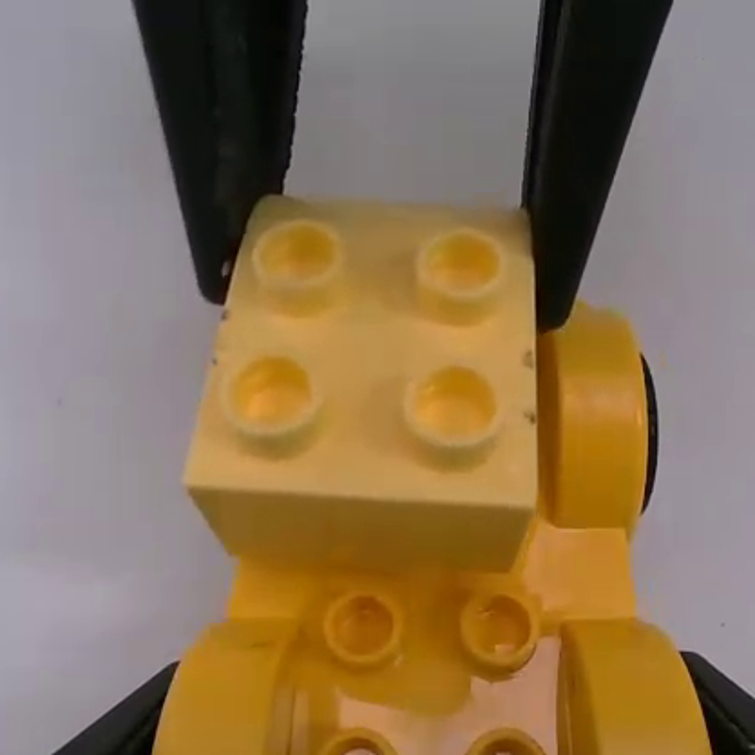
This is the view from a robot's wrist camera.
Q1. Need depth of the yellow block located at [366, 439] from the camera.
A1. Approx. 0.069 metres.

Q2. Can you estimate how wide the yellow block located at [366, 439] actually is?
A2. Approx. 0.033 metres.

